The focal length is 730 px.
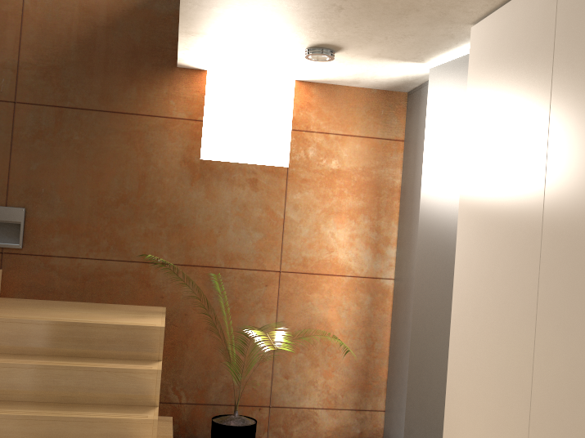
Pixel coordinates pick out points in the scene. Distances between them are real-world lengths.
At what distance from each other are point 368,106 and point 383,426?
2.22 m

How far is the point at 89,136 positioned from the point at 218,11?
1.58m

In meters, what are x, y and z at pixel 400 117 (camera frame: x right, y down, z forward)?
(0.76, -0.71, 5.09)

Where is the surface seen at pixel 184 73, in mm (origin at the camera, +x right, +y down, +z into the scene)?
(-721, -969, 4844)

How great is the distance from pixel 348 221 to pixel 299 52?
130 cm

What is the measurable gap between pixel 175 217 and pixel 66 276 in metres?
0.80

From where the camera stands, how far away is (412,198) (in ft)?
15.7

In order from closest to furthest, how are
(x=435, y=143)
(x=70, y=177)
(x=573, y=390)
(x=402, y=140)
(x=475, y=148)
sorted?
(x=573, y=390), (x=475, y=148), (x=435, y=143), (x=70, y=177), (x=402, y=140)

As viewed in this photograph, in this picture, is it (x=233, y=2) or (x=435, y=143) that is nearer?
(x=233, y=2)

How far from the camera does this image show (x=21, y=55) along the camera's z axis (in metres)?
4.67

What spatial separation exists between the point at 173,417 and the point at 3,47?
264cm

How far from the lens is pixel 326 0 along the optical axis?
329 centimetres

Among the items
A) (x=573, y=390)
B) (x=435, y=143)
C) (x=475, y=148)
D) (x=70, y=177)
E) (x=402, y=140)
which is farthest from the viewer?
(x=402, y=140)

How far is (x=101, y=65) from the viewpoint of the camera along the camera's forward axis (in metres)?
4.75

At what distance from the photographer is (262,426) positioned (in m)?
4.89

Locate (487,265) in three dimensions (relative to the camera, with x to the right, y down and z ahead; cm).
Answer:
(83, 20, 310)

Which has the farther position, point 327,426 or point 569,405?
point 327,426

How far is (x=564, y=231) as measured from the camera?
2513 mm

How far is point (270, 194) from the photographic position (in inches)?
194

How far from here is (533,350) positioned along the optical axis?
2.66 meters

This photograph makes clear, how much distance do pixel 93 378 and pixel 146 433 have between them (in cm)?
42

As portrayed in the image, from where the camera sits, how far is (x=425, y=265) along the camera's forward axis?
4.14 metres

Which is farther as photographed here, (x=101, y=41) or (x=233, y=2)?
(x=101, y=41)
